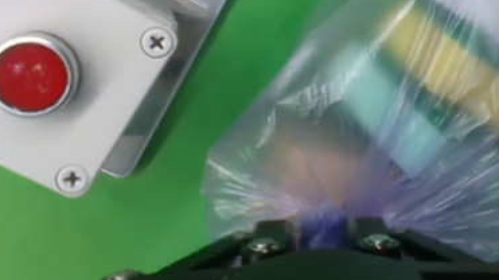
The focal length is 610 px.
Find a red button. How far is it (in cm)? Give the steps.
Pixel: (30, 77)
Edge pixels: (25, 44), (34, 112)
Size in pixels = sqrt((34 - 25)**2 + (112 - 44)**2) = 69 px
Physical size ~ 2.3 cm
Distance from the camera = focal length * physical size / size in pixels = 610 * 2.3 / 69 = 20.3 cm
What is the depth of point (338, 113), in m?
0.24
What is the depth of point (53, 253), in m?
0.33
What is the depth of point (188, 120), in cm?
33.6
